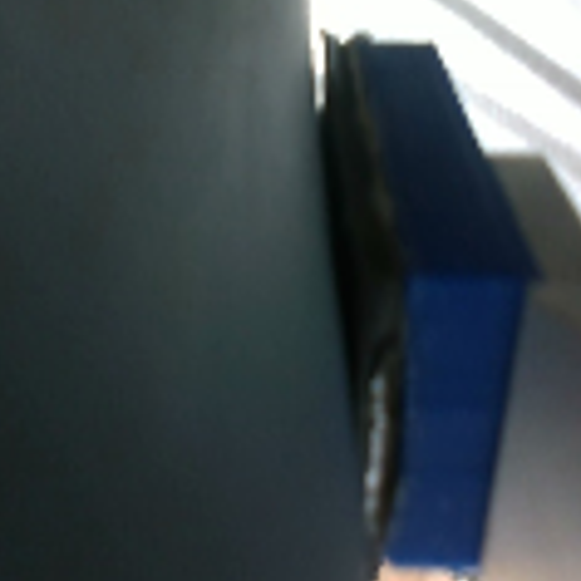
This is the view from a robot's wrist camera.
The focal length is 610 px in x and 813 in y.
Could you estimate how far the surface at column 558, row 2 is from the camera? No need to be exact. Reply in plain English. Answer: Seen from the camera, the surface at column 558, row 2 lies at a depth of 23 centimetres.
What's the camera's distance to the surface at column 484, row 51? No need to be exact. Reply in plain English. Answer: Relative to the camera, the surface at column 484, row 51 sits at a depth of 23 centimetres.
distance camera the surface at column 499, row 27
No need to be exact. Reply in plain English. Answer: The photo places the surface at column 499, row 27 at a depth of 23 centimetres.
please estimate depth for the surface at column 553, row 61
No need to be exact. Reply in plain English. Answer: The range from the camera to the surface at column 553, row 61 is 24 centimetres.
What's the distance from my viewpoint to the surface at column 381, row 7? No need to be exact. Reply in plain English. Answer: The camera is separated from the surface at column 381, row 7 by 22 centimetres.
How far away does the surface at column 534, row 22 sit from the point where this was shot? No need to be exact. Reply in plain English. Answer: The surface at column 534, row 22 is at a depth of 23 centimetres.
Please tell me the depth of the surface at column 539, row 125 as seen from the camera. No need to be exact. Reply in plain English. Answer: From where the picture was taken, the surface at column 539, row 125 is about 25 centimetres away.
